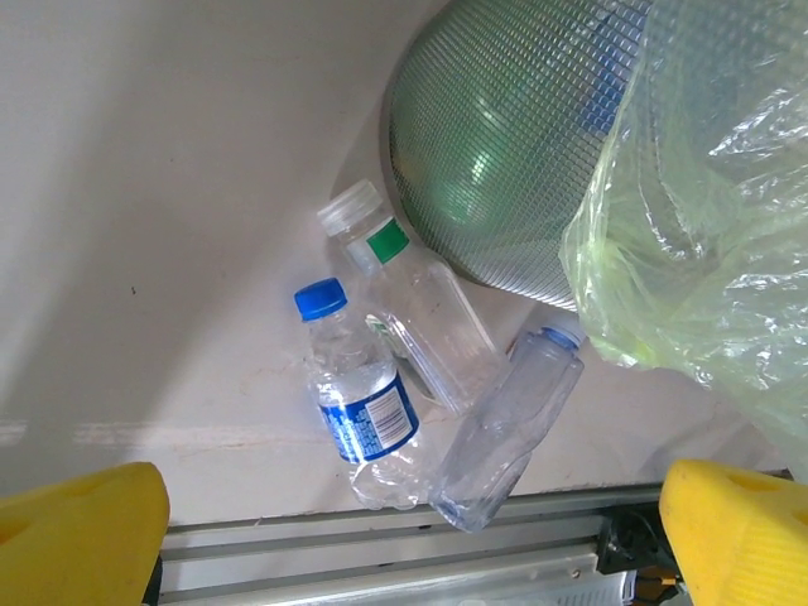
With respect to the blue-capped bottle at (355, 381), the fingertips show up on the right side of the frame.
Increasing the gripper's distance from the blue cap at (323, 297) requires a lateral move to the right.
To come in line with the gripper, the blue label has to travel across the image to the right.
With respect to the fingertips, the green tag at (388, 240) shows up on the left side of the frame.
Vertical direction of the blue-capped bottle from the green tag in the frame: down
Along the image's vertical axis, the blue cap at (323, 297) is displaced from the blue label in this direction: up.
